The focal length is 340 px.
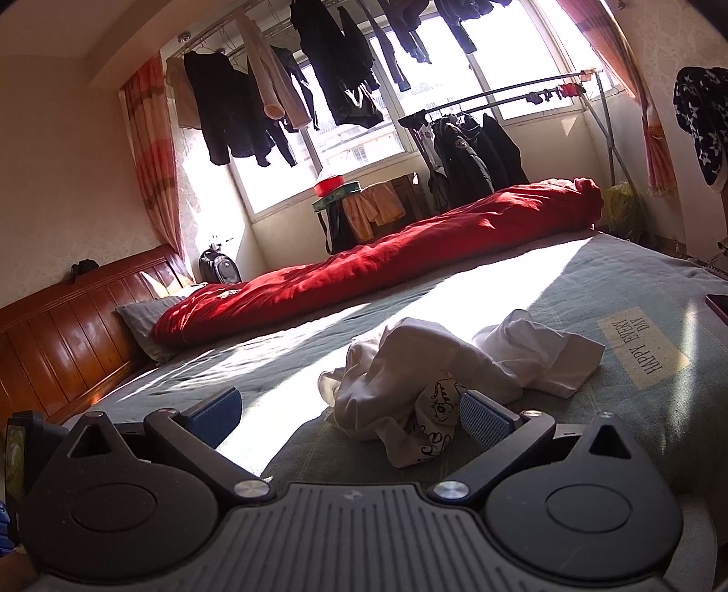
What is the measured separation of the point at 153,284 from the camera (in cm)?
165.9

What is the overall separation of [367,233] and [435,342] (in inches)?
74.18

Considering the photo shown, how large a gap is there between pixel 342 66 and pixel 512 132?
1389 millimetres

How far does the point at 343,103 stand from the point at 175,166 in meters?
1.149

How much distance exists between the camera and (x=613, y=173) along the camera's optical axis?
1.824m

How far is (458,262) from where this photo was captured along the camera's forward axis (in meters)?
0.941

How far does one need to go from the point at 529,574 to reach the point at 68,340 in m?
1.601

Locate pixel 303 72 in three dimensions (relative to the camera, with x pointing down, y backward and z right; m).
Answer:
(-1.975, -2.243, -0.412)

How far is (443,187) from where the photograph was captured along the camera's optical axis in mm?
2038

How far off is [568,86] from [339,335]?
2586 mm

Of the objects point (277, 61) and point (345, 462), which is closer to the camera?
point (345, 462)

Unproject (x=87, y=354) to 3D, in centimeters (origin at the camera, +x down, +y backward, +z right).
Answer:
(17.7, -113.0, -115.3)

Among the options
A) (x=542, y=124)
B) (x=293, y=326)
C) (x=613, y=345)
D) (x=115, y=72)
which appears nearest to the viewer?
(x=613, y=345)

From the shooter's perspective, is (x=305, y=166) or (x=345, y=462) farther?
(x=305, y=166)

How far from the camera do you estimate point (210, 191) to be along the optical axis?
2.521 metres

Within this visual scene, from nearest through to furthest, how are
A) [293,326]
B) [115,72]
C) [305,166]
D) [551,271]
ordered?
[551,271] → [293,326] → [115,72] → [305,166]

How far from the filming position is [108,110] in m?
1.487

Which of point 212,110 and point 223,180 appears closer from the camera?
point 212,110

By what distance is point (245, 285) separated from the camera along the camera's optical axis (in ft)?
4.893

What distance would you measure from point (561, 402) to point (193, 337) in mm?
1326

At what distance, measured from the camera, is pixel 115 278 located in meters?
1.414

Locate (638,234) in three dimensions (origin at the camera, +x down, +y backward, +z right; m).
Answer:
(-0.554, -1.694, 1.985)

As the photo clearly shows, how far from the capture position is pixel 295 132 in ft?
8.258
